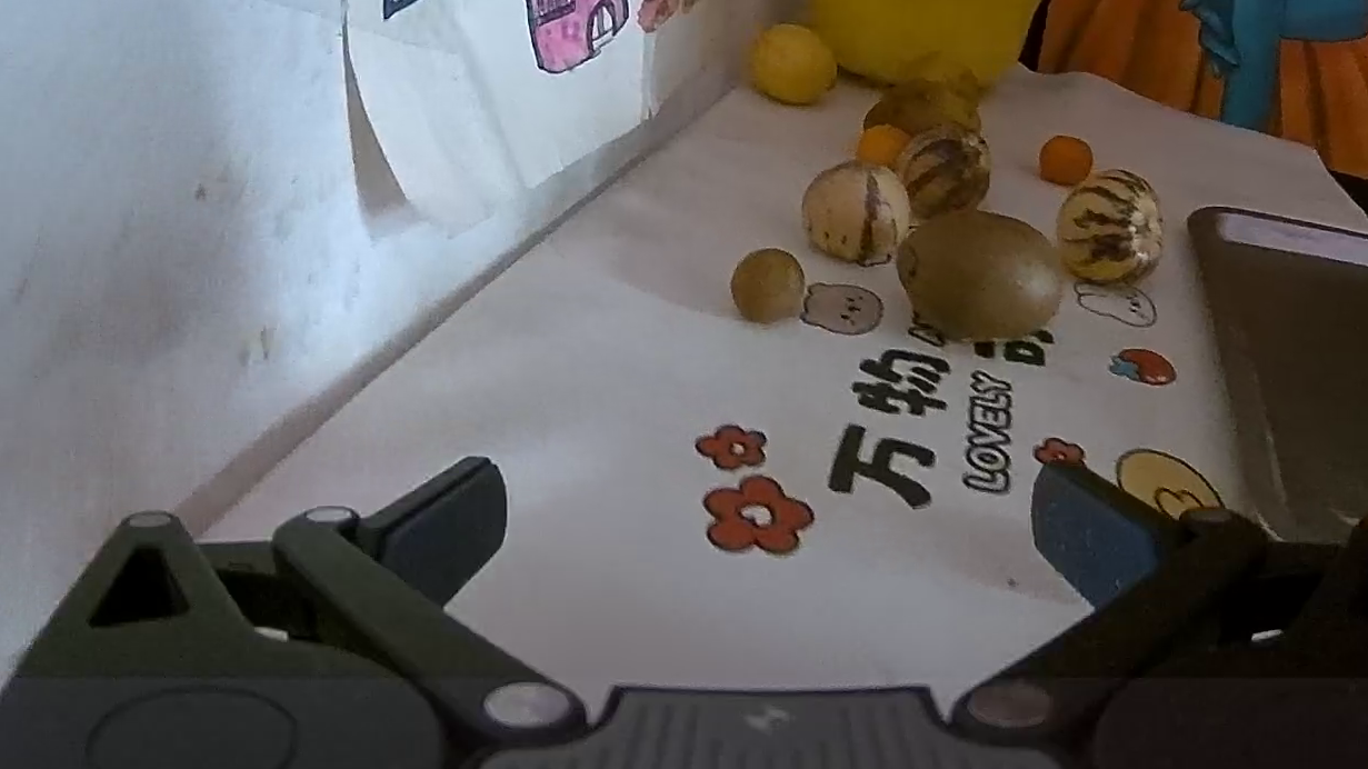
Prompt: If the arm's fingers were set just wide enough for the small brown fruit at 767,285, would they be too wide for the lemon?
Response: No.

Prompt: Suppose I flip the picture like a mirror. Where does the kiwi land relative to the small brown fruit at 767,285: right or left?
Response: Left.

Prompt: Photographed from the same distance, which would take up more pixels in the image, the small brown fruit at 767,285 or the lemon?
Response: The lemon.

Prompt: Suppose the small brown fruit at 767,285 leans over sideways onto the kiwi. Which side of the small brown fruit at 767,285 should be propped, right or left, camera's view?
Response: Right.

